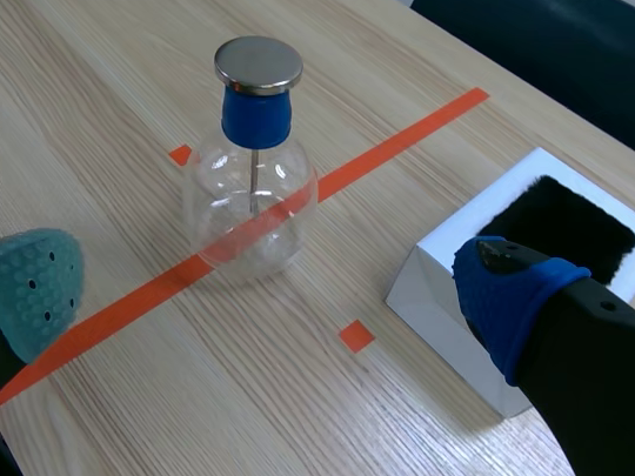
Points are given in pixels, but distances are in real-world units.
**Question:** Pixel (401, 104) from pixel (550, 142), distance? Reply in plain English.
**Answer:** Measured in 3D, the distance from pixel (401, 104) to pixel (550, 142) is 16.1 cm.

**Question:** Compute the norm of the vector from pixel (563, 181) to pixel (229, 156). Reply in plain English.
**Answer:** A straight line from pixel (563, 181) to pixel (229, 156) would be 23.6 cm long.

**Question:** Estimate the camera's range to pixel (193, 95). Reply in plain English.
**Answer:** The scene depth at pixel (193, 95) is 45.2 cm.

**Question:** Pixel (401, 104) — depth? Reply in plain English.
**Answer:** The distance between the lens and pixel (401, 104) is 48.6 cm.

